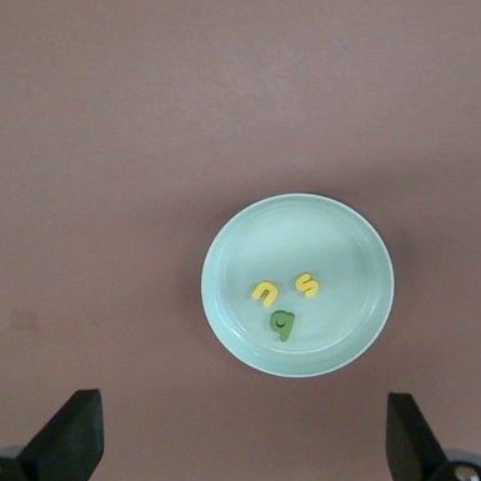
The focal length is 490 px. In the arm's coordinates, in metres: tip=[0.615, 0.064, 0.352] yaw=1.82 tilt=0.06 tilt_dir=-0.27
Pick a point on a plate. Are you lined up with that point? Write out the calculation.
Plate: at (299, 280)
Going straight down, the gripper lands at: (278, 230)
Gap right in the image ≈ 0.022 m
Gap up in the image ≈ -0.053 m
Image right, in the arm's axes = (cos(yaw), sin(yaw)) = (cos(1.82), sin(1.82)) = (-0.247, 0.969)
Image up, in the arm's axes = (-sin(yaw), cos(yaw)) = (-0.969, -0.247)
Move = gap right × image right + gap up × image up = 0.022 × (-0.247, 0.969) + (-0.053) × (-0.969, -0.247) = (0.046, 0.034) m
Target = tip + move = (0.615, 0.064) + (0.046, 0.034) = (0.661, 0.098) m
Length of the move = √(0.046² + 0.034²) = 0.057 m
Lined up (within 0.02 m)? 0.057 ≥ 0.02, so no
